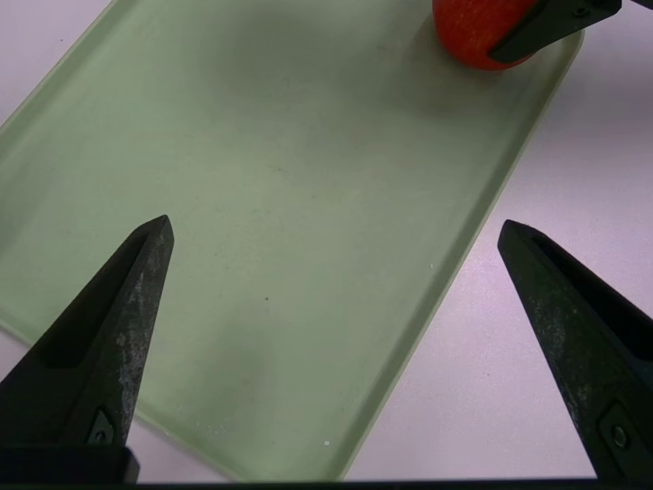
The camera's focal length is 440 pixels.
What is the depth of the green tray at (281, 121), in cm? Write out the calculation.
Physical size ≈ 27.3 cm
Edges: (60, 62), (449, 280)
Apparent size = √((449 − 60)² + (280 − 62)²) = 446 px
Depth = focal length × physical size / apparent size = 440 × 27.3 / 446 = 26.9 cm
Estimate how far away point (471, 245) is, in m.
0.270
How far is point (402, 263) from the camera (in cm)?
26.9
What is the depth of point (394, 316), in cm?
26.2
